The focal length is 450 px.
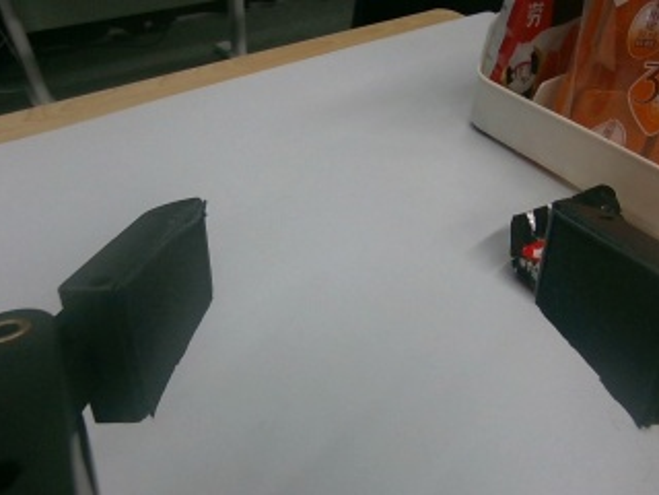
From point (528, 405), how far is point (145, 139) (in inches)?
12.78

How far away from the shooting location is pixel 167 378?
3.26 inches

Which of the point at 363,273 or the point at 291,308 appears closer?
the point at 291,308

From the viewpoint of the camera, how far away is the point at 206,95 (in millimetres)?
409

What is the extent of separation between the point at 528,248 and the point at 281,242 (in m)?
0.159

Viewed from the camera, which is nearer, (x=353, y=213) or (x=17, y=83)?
(x=353, y=213)

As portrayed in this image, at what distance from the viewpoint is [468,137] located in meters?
0.397

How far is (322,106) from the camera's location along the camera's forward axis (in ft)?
1.361

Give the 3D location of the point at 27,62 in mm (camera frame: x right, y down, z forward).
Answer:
(-929, -569, 1393)

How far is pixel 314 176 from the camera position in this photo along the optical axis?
1.115 ft

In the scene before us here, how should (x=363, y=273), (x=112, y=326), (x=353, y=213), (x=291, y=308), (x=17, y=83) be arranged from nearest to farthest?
(x=112, y=326)
(x=291, y=308)
(x=363, y=273)
(x=353, y=213)
(x=17, y=83)

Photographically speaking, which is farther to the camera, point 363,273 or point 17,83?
point 17,83

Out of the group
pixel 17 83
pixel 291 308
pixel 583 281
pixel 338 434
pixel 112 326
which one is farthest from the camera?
pixel 17 83

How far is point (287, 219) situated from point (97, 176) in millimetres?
139

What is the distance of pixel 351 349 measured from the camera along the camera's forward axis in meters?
0.237

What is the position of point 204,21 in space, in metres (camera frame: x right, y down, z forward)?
(-0.592, -1.077, 2.134)

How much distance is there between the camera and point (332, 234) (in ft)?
0.976

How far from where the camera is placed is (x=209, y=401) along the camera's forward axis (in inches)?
8.33

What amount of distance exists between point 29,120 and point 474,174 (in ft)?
1.213

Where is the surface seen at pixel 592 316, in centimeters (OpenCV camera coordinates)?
(5.3, 1.4, 8.7)

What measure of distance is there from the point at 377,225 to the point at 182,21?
7.201ft

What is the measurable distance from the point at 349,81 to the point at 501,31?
156 mm

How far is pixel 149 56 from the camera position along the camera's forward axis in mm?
1839
